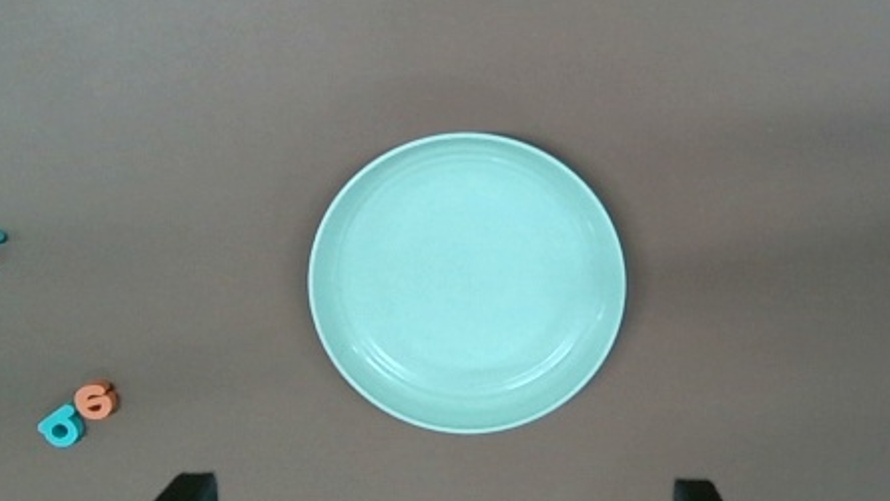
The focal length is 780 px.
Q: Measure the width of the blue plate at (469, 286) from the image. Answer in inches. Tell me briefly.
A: About 7.8in across.
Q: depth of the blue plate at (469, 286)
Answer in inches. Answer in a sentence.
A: The depth is 19.9in.
